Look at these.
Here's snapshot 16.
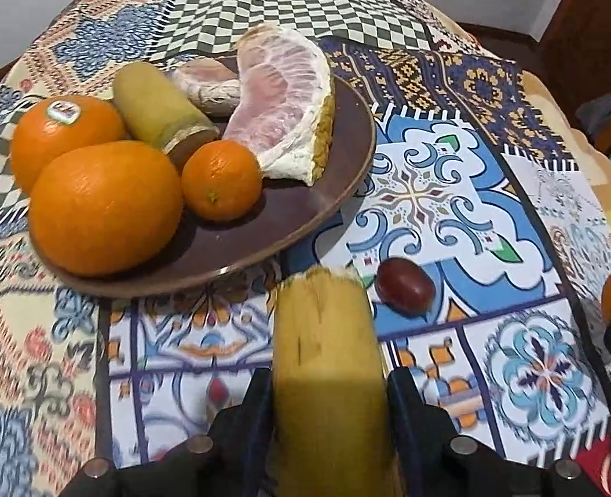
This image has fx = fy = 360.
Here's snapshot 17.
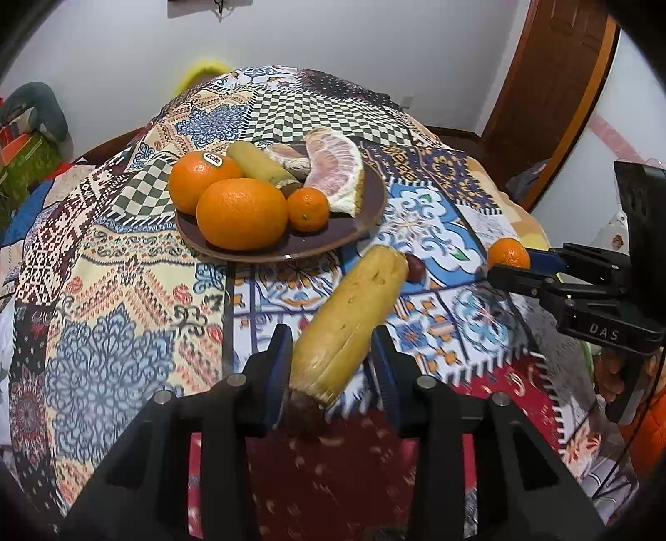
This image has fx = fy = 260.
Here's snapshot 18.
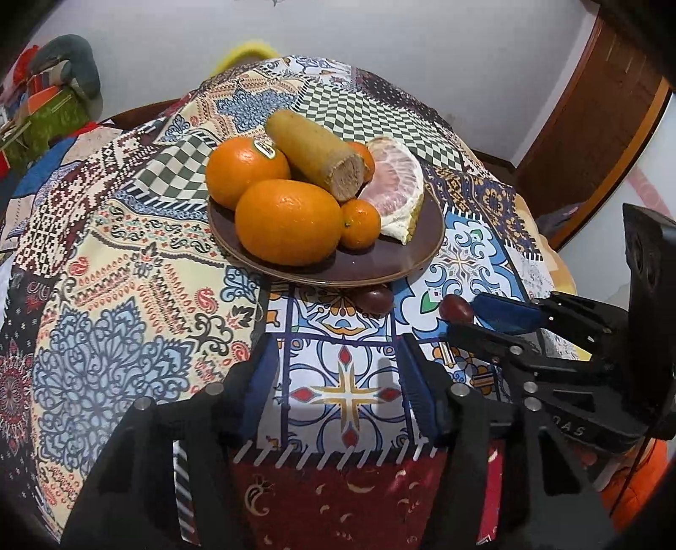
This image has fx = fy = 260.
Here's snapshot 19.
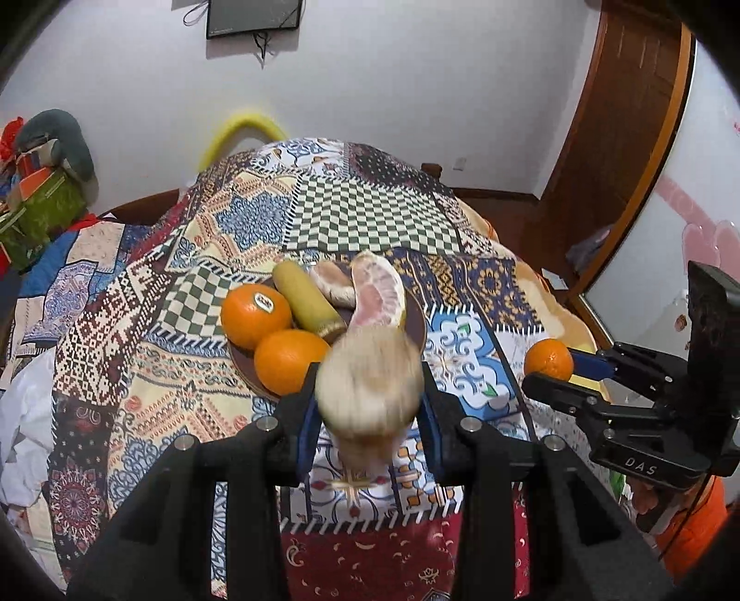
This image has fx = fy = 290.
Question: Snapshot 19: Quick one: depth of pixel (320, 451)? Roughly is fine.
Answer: 20 cm

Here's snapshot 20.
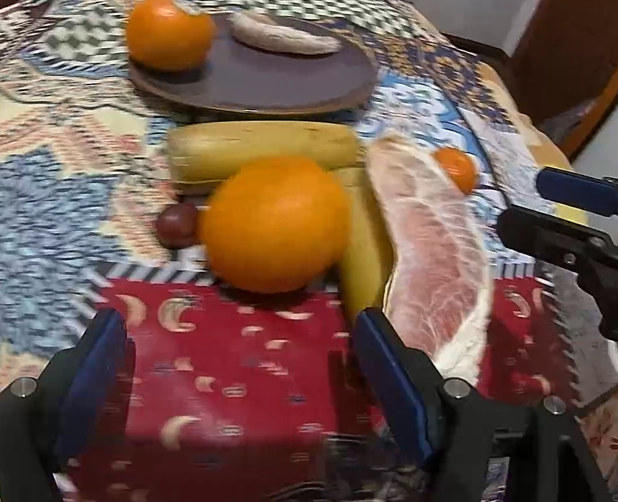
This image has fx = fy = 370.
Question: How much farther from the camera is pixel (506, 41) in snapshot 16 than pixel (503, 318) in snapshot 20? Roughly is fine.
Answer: 143 cm

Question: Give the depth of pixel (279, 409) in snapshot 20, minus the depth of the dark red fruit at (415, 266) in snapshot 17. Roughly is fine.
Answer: -5 cm

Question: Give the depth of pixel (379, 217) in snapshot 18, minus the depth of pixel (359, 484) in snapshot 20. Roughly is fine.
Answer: 5 cm

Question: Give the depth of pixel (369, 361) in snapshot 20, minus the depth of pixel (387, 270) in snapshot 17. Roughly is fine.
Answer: -4 cm

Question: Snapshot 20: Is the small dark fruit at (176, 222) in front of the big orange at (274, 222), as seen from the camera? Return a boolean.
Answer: false

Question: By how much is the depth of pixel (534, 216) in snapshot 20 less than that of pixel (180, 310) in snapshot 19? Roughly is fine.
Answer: 12 cm

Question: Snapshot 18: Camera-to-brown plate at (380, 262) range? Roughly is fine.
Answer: 17 cm

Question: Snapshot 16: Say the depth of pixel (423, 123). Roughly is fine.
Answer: 20 cm

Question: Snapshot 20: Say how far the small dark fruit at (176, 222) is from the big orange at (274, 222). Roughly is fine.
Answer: 5 cm

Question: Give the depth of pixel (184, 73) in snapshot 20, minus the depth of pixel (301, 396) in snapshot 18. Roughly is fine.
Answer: 11 cm

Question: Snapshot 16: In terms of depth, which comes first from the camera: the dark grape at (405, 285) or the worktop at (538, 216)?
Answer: the dark grape

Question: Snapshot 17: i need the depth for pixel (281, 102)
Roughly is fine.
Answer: 38 cm

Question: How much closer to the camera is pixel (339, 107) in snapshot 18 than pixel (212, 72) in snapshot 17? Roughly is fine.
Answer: 54 cm

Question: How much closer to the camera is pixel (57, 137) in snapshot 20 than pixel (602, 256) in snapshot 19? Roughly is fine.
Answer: 79 cm

